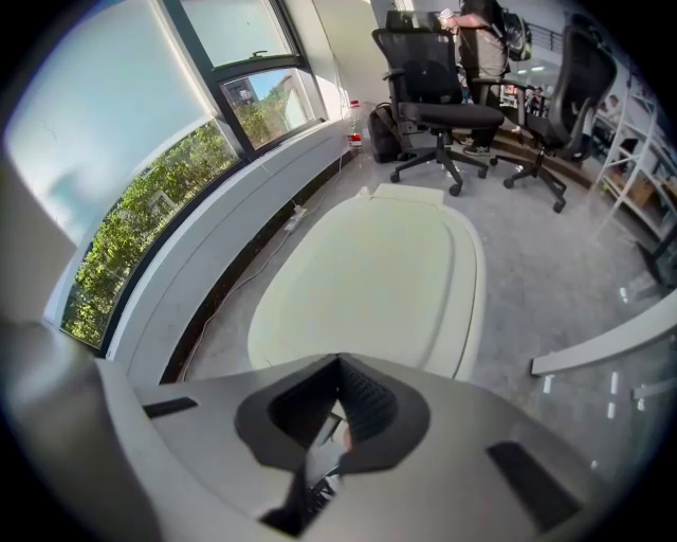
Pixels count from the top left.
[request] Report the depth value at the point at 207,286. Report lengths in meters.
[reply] 0.677 m
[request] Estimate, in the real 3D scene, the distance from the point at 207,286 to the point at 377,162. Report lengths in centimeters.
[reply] 144.3 cm
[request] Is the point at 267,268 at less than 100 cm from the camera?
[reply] Yes
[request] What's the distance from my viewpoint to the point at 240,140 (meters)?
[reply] 0.712 m
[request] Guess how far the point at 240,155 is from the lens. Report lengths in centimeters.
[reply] 80.1 cm
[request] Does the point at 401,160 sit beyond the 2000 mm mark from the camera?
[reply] No
